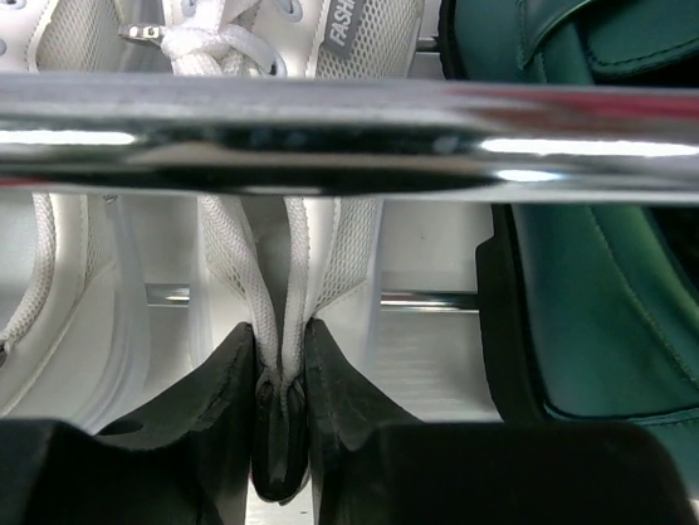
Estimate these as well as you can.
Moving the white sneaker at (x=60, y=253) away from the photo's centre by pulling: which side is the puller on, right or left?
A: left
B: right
A
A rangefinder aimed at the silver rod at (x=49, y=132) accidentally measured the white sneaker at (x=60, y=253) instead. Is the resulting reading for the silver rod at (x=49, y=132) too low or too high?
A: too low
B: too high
B
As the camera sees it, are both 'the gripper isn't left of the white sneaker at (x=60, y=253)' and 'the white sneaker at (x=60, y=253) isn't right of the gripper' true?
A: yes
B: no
A
